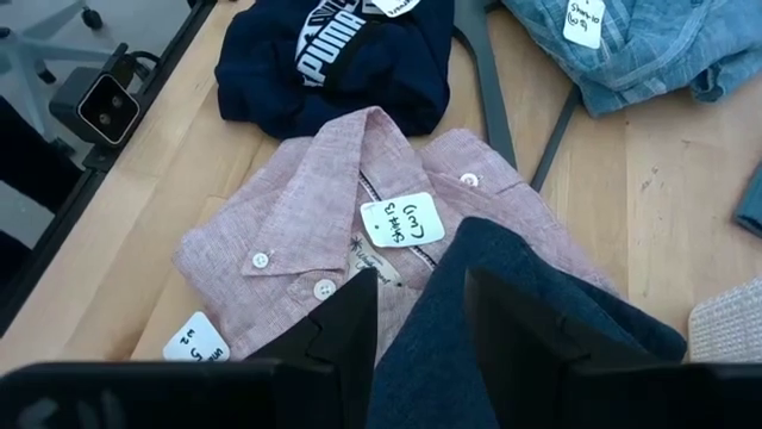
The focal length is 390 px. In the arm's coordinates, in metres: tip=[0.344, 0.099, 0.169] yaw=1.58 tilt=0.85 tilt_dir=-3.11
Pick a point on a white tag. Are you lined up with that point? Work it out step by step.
White tag: at (400, 219)
Spot straight below the gripper: (407, 339)
Error right in the image ≈ -0.001 m
Error up in the image ≈ 0.081 m
Image right, in the arm's axes = (cos(yaw), sin(yaw)) = (cos(1.58), sin(1.58)) = (-0.009, 1.000)
Image up, in the arm's axes = (-sin(yaw), cos(yaw)) = (-1.000, -0.009)
Move = error right · image right + error up · image up = -0.001 · (-0.009, 1.000) + 0.081 · (-1.000, -0.009) = (-0.081, -0.002) m
New position = tip + move = (0.344, 0.099) + (-0.081, -0.002) = (0.263, 0.097) m
Length of the move = √((-0.081)² + (-0.002)²) = 0.081 m
Lined up (within 0.02 m)? 0.081 ≥ 0.02, so no
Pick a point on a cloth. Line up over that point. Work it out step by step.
Cloth: at (382, 64)
Spot straight below the gripper: (407, 339)
Error right in the image ≈ -0.014 m
Error up in the image ≈ 0.230 m
Image right, in the arm's axes = (cos(yaw), sin(yaw)) = (cos(1.58), sin(1.58)) = (-0.009, 1.000)
Image up, in the arm's axes = (-sin(yaw), cos(yaw)) = (-1.000, -0.009)
Move = error right · image right + error up · image up = -0.014 · (-0.009, 1.000) + 0.230 · (-1.000, -0.009) = (-0.230, -0.016) m
New position = tip + move = (0.344, 0.099) + (-0.230, -0.016) = (0.114, 0.083) m
Length of the move = √((-0.230)² + (-0.016)²) = 0.231 m
Lined up to begin with (within 0.02 m)? 0.231 ≥ 0.02, so no
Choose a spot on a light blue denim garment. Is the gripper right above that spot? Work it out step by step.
Light blue denim garment: at (679, 43)
Spot straight below the gripper: (407, 339)
Error right in the image ≈ 0.219 m
Error up in the image ≈ 0.226 m
Image right, in the arm's axes = (cos(yaw), sin(yaw)) = (cos(1.58), sin(1.58)) = (-0.009, 1.000)
Image up, in the arm's axes = (-sin(yaw), cos(yaw)) = (-1.000, -0.009)
Move = error right · image right + error up · image up = 0.219 · (-0.009, 1.000) + 0.226 · (-1.000, -0.009) = (-0.228, 0.217) m
New position = tip + move = (0.344, 0.099) + (-0.228, 0.217) = (0.116, 0.316) m
Length of the move = √((-0.228)² + 0.217²) = 0.315 m
Lined up (within 0.02 m)? 0.315 ≥ 0.02, so no
